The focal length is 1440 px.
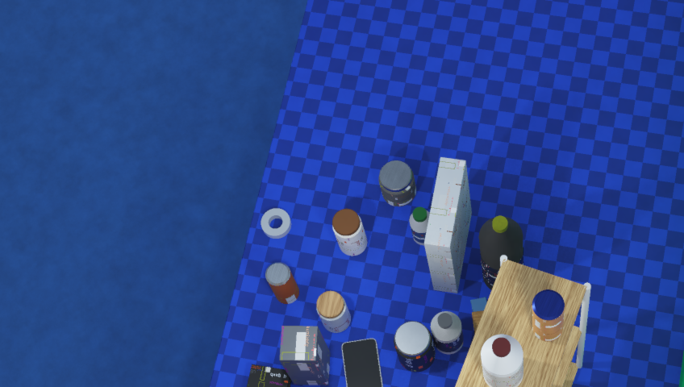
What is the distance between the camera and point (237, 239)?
4.099m

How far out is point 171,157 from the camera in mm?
4222

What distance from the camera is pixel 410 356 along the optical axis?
2.935m

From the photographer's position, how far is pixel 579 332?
2.754m

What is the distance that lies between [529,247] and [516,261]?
0.198 metres

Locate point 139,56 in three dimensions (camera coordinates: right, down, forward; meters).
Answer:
(-0.611, -0.414, 4.362)

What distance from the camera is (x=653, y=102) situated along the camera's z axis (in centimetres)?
320.2

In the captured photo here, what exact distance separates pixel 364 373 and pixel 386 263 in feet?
0.829

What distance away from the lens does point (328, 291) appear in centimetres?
300.9

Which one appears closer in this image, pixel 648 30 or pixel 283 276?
pixel 283 276

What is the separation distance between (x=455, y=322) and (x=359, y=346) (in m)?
0.237

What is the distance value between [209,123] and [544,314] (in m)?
2.053

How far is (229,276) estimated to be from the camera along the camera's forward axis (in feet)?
13.315

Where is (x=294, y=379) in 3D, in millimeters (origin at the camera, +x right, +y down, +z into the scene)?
(-100, 389, 3019)

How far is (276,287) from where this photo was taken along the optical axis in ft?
9.914

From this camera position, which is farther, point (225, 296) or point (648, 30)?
point (225, 296)

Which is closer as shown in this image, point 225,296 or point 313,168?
point 313,168
